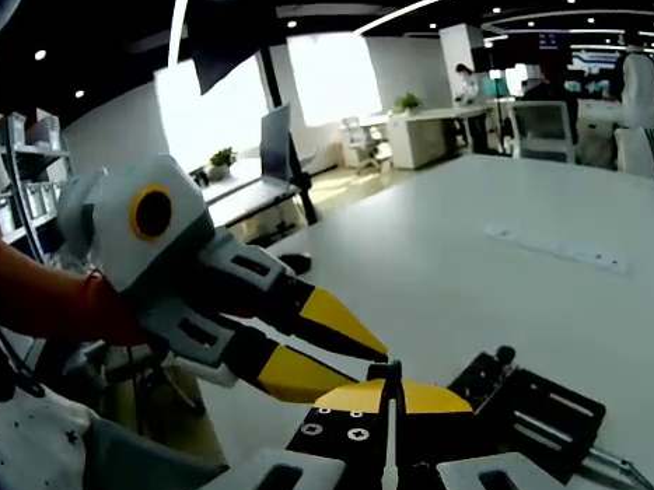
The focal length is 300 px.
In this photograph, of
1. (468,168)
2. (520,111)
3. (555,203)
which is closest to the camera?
(555,203)

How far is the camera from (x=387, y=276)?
51.4cm

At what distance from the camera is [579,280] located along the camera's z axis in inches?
12.85

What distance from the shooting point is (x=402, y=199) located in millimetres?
834

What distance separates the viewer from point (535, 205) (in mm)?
573

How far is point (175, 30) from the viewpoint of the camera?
233.6 cm

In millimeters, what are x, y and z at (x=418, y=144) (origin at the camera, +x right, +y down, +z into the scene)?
(1216, -1387, 3786)

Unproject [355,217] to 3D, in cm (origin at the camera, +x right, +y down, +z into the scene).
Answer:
(7.5, -7.4, 80.2)

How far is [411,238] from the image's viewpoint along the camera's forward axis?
611 millimetres

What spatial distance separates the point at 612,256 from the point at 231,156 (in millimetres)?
3216

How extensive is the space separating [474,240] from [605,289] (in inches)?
10.89

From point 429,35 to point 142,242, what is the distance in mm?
7154

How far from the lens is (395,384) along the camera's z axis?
11.1cm

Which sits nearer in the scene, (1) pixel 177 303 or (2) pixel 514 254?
(1) pixel 177 303

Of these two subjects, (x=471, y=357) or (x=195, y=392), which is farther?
(x=195, y=392)

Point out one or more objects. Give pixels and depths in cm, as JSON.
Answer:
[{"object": "vise", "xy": [541, 409], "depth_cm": 18.2}]

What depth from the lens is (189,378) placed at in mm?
1441

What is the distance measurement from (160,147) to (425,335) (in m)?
4.236
